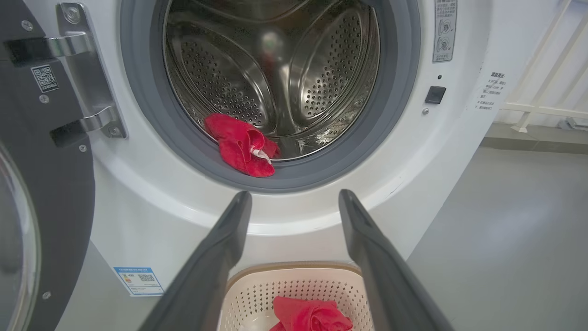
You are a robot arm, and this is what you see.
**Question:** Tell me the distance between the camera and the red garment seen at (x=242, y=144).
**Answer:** ~339 mm

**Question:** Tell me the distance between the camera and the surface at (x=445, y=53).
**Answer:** ~261 mm

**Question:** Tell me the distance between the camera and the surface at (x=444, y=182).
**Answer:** ~327 mm

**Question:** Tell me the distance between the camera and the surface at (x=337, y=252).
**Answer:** ~409 mm

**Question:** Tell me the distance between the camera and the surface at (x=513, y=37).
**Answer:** ~233 mm

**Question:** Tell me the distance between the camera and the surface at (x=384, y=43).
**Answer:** ~276 mm

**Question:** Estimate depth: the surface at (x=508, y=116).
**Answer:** ~1264 mm

